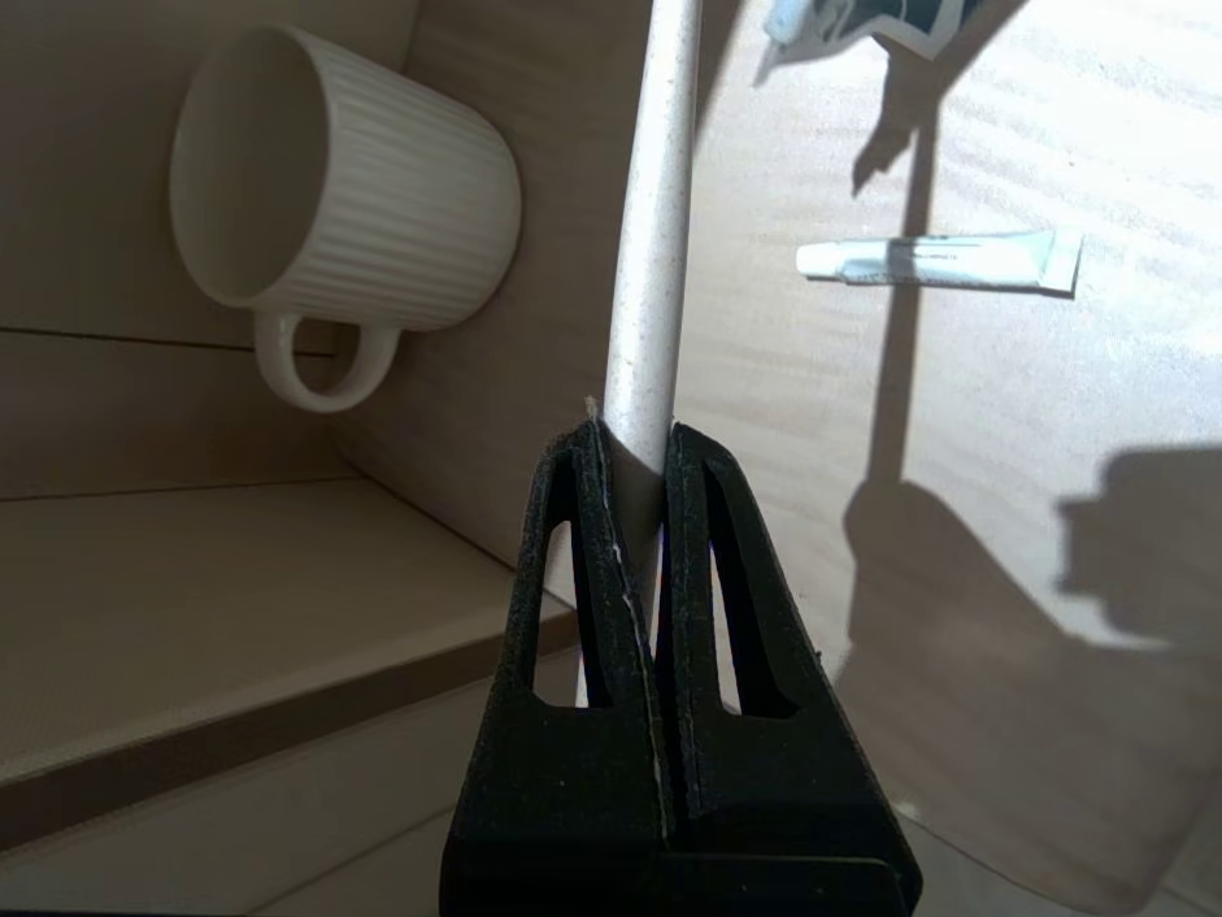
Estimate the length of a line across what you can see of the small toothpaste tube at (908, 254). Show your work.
True span ≈ 7.5 cm
Endpoints: (800, 247), (1079, 266)
Span in pixels = √((1079 - 800)² + (266 - 247)²) = 280 px
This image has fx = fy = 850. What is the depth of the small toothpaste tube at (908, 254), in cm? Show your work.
Depth = focal length · true span / span in pixels = 850 · 7.5 / 280 = 22.8 cm
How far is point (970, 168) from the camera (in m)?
0.234
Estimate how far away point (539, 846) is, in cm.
6.9
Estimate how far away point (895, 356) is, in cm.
24.8
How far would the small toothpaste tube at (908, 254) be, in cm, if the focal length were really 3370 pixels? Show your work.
Depth = focal length · true span / span in pixels = 3370 · 7.5 / 280 = 90.3 cm
